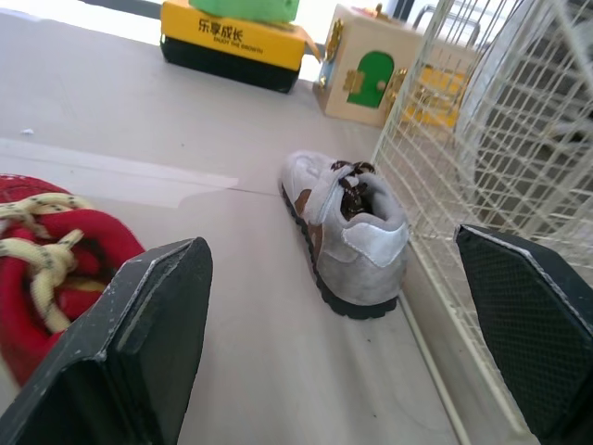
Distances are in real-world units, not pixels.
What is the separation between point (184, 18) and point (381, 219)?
1.348 feet

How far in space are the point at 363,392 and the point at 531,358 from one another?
12.9cm

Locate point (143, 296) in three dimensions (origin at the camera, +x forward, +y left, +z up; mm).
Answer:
(65, 28, -13)

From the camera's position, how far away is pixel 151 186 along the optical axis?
276mm

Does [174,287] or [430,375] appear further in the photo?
[430,375]

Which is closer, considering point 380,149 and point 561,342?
point 561,342

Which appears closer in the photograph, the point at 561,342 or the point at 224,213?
the point at 561,342

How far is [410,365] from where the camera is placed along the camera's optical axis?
0.672ft

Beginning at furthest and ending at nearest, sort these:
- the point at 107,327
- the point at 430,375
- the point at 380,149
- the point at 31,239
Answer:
the point at 380,149
the point at 430,375
the point at 31,239
the point at 107,327

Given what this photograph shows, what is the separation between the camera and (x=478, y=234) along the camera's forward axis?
3.54 inches

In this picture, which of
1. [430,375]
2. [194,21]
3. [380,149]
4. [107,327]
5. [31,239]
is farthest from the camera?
[194,21]

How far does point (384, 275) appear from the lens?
0.222 m

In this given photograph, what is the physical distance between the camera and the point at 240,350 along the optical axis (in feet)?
0.599

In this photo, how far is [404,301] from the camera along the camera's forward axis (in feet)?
0.803

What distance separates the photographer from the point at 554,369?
0.209 ft

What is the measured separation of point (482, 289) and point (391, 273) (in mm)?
137

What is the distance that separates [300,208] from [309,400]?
0.450ft

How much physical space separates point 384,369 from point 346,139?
31.1cm

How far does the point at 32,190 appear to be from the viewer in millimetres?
168

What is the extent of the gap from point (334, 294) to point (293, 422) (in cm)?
8.6

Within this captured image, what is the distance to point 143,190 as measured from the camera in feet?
0.880

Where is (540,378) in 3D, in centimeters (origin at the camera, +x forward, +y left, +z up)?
(6.7, -4.4, -2.9)

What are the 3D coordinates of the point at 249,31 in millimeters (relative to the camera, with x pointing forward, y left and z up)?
(477, 66, 249)
